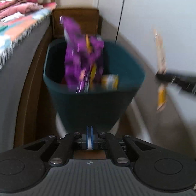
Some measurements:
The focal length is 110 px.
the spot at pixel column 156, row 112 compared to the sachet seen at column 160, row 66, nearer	The sachet seen at column 160, row 66
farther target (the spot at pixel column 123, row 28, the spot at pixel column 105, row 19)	The spot at pixel column 105, row 19
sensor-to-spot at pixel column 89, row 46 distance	0.29 m
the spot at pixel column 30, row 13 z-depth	0.56 m
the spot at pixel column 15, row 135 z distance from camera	0.26 m
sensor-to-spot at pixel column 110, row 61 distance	0.35 m
